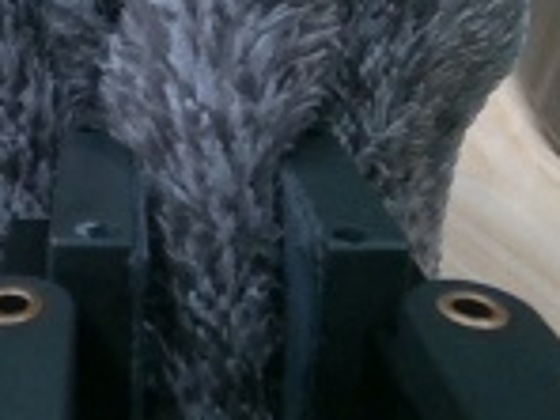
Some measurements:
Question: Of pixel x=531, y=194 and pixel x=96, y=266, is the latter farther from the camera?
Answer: No

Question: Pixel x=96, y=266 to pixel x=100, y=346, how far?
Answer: Just about 0.3 inches.

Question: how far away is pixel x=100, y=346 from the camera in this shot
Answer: Depth: 2.9 inches.

